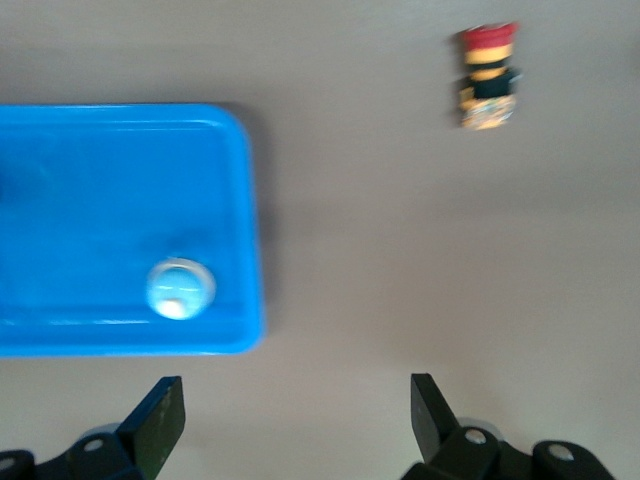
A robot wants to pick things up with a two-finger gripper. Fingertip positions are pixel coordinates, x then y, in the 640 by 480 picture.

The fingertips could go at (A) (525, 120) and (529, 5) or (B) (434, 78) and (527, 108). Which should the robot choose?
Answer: B

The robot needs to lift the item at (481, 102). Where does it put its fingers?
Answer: [[449, 82], [522, 72]]

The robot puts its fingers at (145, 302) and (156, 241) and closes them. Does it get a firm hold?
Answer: No

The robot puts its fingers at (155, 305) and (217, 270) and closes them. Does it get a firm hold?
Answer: Yes

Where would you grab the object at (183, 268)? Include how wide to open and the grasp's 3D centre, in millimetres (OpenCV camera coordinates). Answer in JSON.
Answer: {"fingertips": [[145, 271], [221, 293]], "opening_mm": 79, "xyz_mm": [-144, 43, 402]}

